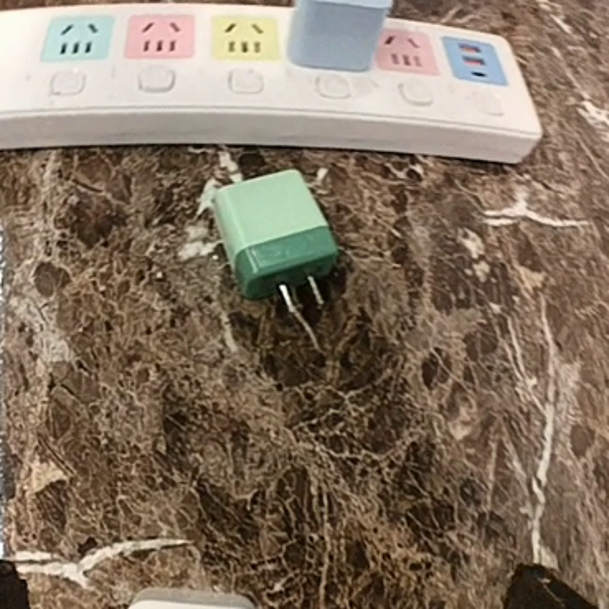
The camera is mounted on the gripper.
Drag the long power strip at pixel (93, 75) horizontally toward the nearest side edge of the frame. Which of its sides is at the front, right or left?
left
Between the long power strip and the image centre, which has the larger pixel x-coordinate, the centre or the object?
the centre
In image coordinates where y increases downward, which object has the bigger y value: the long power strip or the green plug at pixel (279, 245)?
the green plug
